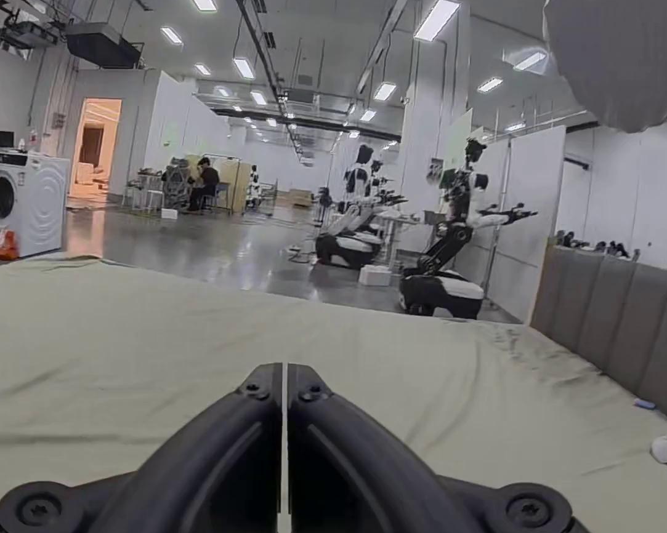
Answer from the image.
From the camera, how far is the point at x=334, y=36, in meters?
About 7.549 m.
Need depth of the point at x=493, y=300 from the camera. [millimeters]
About 3565 mm.
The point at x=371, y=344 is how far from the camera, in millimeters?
About 971 mm.
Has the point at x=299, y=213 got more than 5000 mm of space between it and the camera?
Yes.
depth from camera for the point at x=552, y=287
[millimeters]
About 1248 mm.
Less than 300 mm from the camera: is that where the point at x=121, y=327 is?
No.
